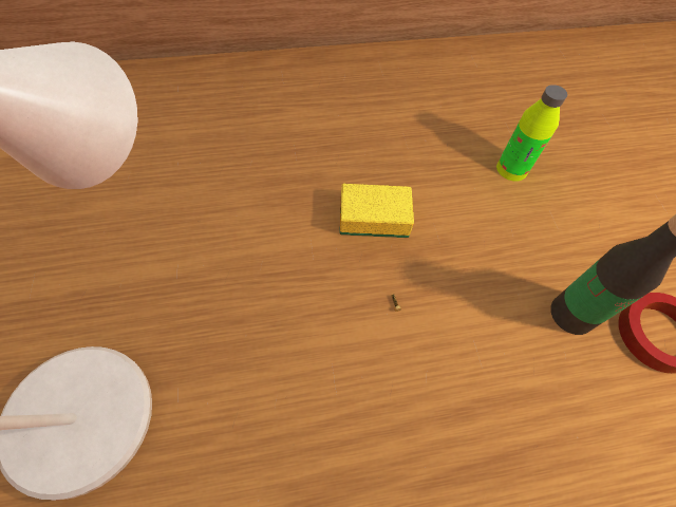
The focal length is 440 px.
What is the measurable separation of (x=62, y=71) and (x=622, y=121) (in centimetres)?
87.4

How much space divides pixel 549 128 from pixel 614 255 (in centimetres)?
22.8

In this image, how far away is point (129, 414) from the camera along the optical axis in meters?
0.504

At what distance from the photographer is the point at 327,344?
0.574 metres

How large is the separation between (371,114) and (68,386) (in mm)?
612

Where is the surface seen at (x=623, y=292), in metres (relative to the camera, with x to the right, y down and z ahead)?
(0.314, 0.042, 0.488)

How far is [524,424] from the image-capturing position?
535mm

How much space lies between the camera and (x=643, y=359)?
576 millimetres

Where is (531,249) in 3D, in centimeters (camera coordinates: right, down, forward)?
(28.9, -0.5, 66.1)

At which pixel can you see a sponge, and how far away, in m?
[376,210], 0.636 m

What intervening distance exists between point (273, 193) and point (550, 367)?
1.512 ft

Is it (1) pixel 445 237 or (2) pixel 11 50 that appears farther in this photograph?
(1) pixel 445 237

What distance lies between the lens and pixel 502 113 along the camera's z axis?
80.6cm

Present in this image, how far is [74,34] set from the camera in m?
0.791

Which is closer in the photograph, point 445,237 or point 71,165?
point 71,165

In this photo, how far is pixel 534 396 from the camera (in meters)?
0.552

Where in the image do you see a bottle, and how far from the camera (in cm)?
(531,134), 64.2 cm

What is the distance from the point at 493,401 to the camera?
21.53 inches

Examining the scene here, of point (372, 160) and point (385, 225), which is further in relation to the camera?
point (372, 160)
